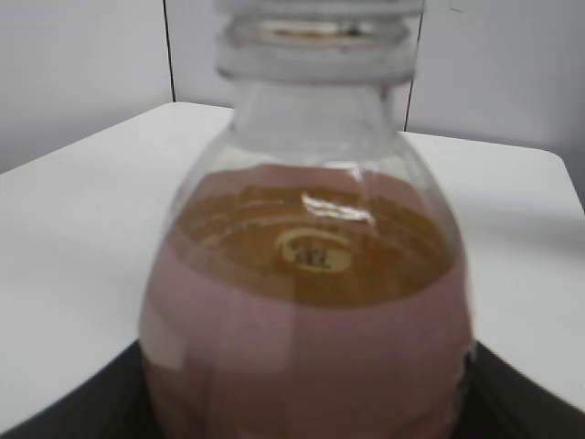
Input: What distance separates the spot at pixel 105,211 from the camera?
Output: 39.6 centimetres
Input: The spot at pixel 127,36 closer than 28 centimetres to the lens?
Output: no
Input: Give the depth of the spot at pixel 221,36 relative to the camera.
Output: 66.1 centimetres
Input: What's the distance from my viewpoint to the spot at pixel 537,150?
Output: 56.6 centimetres
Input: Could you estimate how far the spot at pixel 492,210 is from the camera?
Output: 42.2 centimetres
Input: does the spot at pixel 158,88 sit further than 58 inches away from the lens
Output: no
